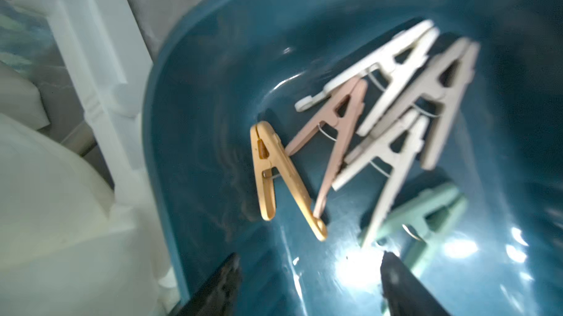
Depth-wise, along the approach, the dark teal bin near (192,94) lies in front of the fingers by 3.8 cm.
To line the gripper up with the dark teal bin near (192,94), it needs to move 5.6 cm left.
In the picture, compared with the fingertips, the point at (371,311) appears lower.
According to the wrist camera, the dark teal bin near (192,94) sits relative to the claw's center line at 6.4 cm up.
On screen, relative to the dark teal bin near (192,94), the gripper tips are lower.
